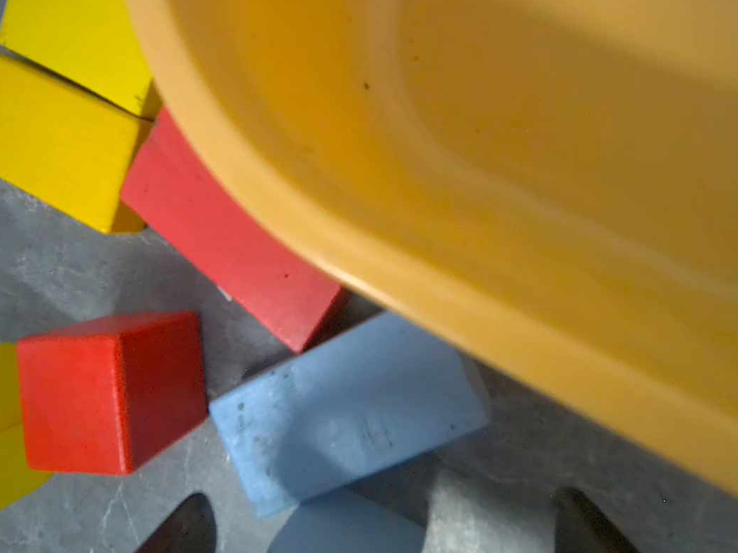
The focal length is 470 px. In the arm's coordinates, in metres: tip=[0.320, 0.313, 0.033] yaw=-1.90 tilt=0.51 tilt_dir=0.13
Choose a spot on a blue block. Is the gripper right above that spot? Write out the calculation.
Blue block: at (376, 397)
Going straight down, the gripper lands at: (408, 463)
Error right in the picture: about -0.004 m
Error up in the picture: about 0.020 m
Picture right, in the arm's axes = (cos(yaw), sin(yaw)) = (cos(-1.90), sin(-1.90)) = (-0.323, -0.946)
Picture up, in the arm's axes = (-sin(yaw), cos(yaw)) = (0.946, -0.323)
Move = error right * picture right + error up * picture up = -0.004 * (-0.323, -0.946) + 0.020 * (0.946, -0.323) = (0.020, -0.003) m
New position = tip + move = (0.320, 0.313) + (0.020, -0.003) = (0.340, 0.310) m
Distance to move = sqrt(0.020^2 + (-0.003)^2) = 0.02022 m
Lined up (within 0.02 m)? 0.02022 >= 0.02, so no
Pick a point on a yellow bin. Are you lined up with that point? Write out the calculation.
Yellow bin: at (518, 53)
Going straight down, the gripper lands at: (408, 463)
Error right in the picture: about 0.025 m
Error up in the picture: about 0.090 m
Picture right, in the arm's axes = (cos(yaw), sin(yaw)) = (cos(-1.90), sin(-1.90)) = (-0.323, -0.946)
Picture up, in the arm's axes = (-sin(yaw), cos(yaw)) = (0.946, -0.323)
Move = error right * picture right + error up * picture up = 0.025 * (-0.323, -0.946) + 0.090 * (0.946, -0.323) = (0.077, -0.053) m
New position = tip + move = (0.320, 0.313) + (0.077, -0.053) = (0.397, 0.260) m
Distance to move = sqrt(0.077^2 + (-0.053)^2) = 0.093 m
Lined up (within 0.02 m)? 0.093 >= 0.02, so no
